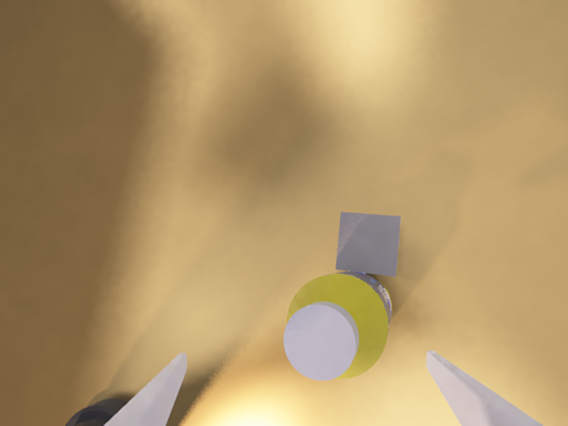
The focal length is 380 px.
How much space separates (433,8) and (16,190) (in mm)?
432

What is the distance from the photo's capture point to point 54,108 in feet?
1.304

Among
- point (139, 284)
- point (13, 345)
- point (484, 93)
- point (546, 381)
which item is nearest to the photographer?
point (546, 381)

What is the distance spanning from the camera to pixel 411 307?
27.3 centimetres

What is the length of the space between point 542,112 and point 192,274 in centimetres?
29.4

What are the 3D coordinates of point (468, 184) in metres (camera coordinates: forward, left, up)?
(0.272, -0.132, 0.020)

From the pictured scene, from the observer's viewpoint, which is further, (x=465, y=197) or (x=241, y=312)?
(x=241, y=312)

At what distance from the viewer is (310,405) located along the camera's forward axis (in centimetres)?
28.6

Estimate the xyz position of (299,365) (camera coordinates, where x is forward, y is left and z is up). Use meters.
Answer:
(0.156, -0.006, -0.063)

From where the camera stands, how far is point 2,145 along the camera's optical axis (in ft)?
1.355

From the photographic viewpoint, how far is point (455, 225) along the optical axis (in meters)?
0.272

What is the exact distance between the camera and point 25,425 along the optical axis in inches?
14.14

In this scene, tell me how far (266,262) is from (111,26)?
0.293 m

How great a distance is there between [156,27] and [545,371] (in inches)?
16.84

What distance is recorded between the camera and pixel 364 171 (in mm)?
295

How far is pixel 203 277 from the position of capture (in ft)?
1.064

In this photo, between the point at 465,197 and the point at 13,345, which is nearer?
the point at 465,197

